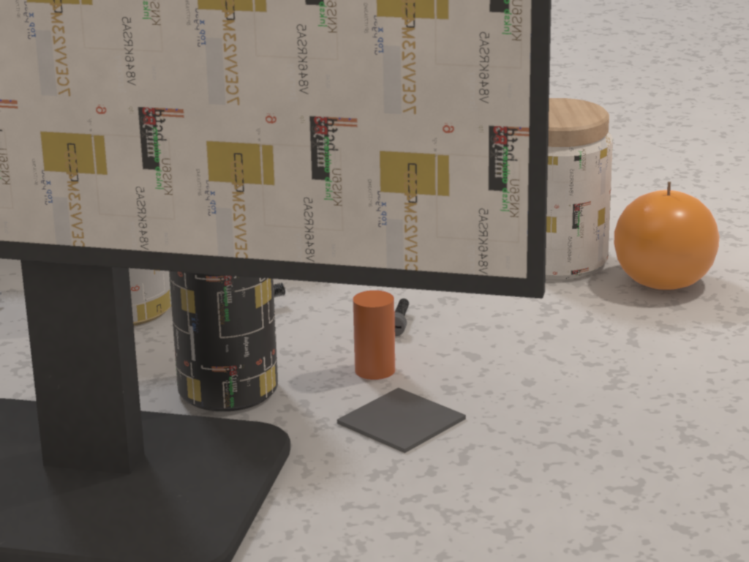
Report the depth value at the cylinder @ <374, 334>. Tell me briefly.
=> Looks like 1.15 meters.
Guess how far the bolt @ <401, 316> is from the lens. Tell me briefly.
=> Approximately 1.22 meters.
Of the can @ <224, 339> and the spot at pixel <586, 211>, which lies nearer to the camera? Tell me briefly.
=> Closer: the can @ <224, 339>
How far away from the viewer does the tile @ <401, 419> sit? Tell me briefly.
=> Looks like 1.10 meters.
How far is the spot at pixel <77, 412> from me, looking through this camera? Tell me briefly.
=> About 1.02 meters.
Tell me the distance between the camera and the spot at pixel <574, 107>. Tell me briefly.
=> 1.29 meters.
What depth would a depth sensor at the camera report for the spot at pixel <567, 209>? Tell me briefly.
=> Around 1.27 meters.
